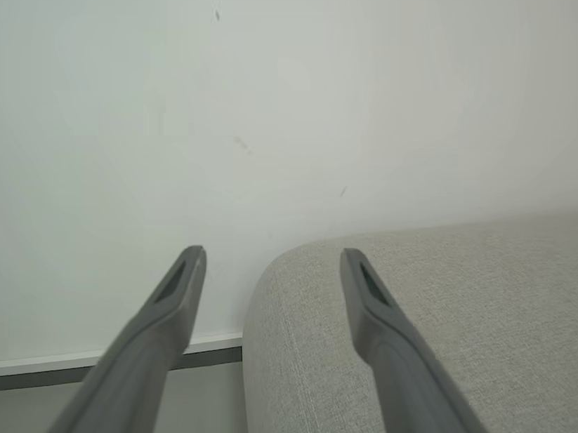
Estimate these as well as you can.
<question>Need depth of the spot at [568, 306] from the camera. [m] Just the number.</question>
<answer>0.284</answer>
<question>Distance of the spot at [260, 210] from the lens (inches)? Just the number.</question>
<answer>21.5</answer>
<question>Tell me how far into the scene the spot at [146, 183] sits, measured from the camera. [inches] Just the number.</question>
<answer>19.3</answer>
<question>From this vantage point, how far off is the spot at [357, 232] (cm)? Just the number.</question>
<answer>60.2</answer>
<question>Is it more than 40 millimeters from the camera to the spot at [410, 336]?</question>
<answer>yep</answer>
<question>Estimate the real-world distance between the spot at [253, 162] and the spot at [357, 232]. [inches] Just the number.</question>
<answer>8.8</answer>
